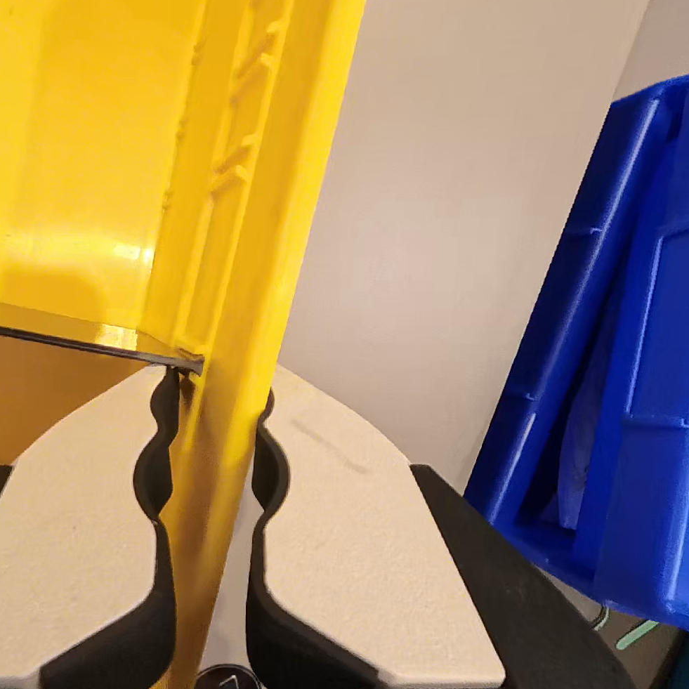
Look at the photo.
The spot at [687, 200] from the spot at [178, 278], distance, in cm? Round it. Leave out the unit.
20
Estimate the distance from the camera to the spot at [156, 548]. Measure in cm. Round it. Leave out the unit.
7
Estimate, in the real 3D scene, the distance from the spot at [303, 461] to the spot at [95, 647]. Measure in cm. Round it. Leave out the unit.
4
